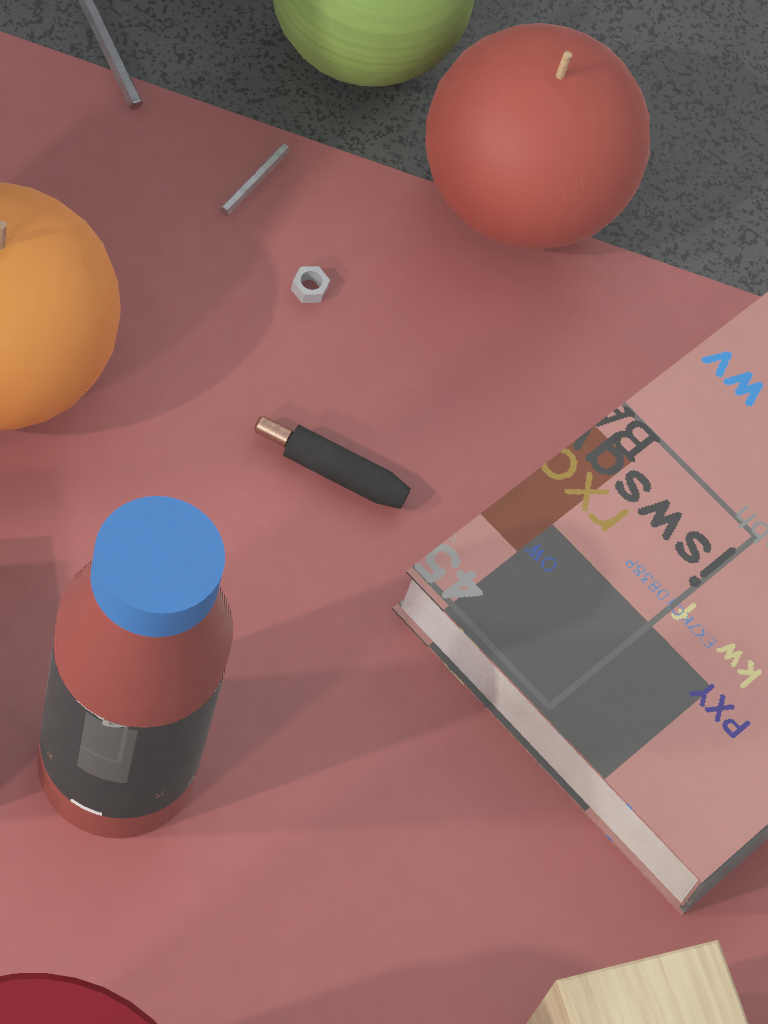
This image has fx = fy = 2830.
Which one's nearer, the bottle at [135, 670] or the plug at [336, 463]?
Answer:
The bottle.
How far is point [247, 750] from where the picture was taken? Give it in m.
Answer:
0.766 m.
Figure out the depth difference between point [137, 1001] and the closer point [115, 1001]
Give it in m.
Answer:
0.126 m.
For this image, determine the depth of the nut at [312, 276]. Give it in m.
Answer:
0.836 m.
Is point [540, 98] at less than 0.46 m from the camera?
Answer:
No.
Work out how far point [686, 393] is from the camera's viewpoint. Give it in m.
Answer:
0.812 m.
